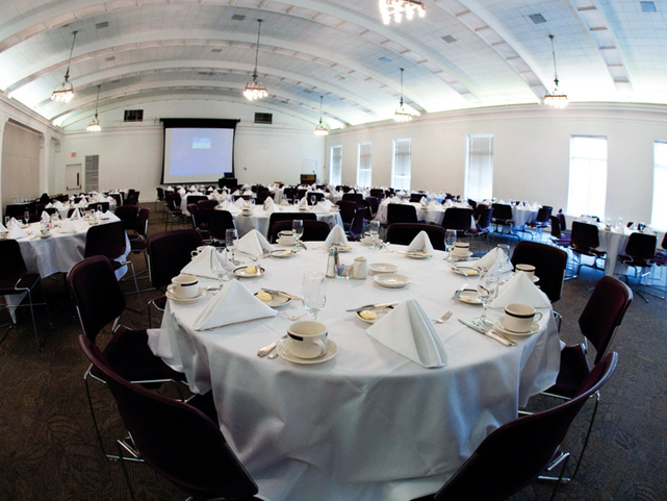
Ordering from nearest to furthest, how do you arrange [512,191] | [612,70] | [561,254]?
[561,254] → [612,70] → [512,191]

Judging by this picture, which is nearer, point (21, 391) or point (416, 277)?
point (416, 277)

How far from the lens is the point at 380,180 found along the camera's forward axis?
746 inches

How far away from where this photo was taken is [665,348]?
152 inches

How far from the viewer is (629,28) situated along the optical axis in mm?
7576

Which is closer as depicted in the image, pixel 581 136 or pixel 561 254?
pixel 561 254

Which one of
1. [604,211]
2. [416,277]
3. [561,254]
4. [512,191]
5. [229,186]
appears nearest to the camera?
[416,277]

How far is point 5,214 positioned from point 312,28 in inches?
414

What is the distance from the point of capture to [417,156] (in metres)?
16.4

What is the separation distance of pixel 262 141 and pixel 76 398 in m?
20.1

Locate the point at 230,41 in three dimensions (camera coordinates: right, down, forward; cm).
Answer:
(-319, -647, 1197)

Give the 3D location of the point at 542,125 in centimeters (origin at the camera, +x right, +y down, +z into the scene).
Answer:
(642, -383, 1183)

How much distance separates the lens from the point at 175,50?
42.8 feet

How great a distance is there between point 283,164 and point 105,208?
45.4 feet

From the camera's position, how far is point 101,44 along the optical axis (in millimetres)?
10487

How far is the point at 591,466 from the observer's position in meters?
2.25

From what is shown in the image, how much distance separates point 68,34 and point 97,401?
10693 mm

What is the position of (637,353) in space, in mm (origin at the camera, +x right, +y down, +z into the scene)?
(2935, 996, 3720)

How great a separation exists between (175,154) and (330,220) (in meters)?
15.9

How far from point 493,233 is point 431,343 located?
10234mm

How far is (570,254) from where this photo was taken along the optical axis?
856cm

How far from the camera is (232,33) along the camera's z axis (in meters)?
11.4

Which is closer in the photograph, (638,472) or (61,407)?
(638,472)
